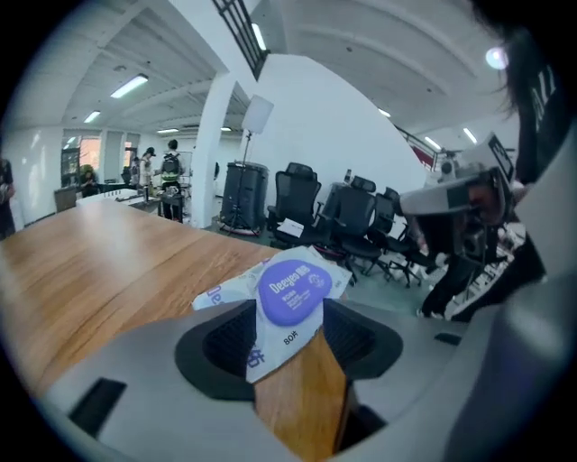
distance from camera to the purple lid at (291,291)?

About 0.16 m.

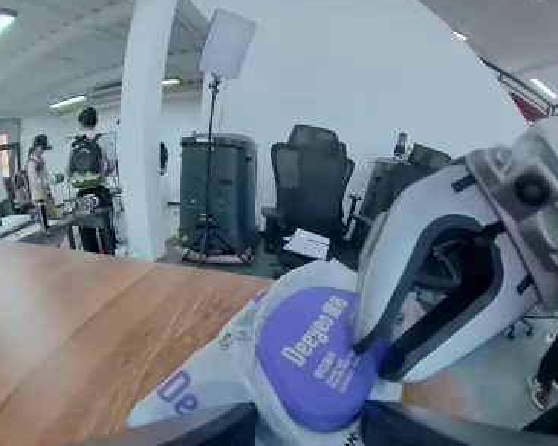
distance from camera to the surface at (259,170)?

About 2.34 m.

